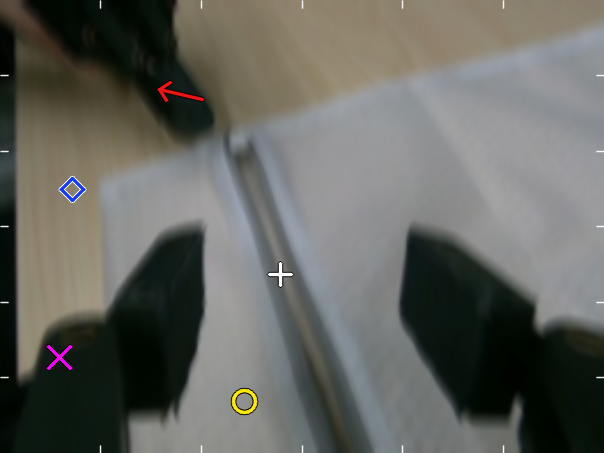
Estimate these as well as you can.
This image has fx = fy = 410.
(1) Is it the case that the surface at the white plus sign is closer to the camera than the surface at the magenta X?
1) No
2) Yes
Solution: 1) No
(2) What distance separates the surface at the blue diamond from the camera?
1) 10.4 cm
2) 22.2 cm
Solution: 2) 22.2 cm
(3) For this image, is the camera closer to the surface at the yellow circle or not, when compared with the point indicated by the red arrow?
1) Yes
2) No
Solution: 1) Yes
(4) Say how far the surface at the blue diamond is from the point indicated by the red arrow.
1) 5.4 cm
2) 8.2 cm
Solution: 2) 8.2 cm
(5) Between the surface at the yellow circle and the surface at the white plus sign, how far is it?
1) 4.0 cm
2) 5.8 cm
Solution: 2) 5.8 cm
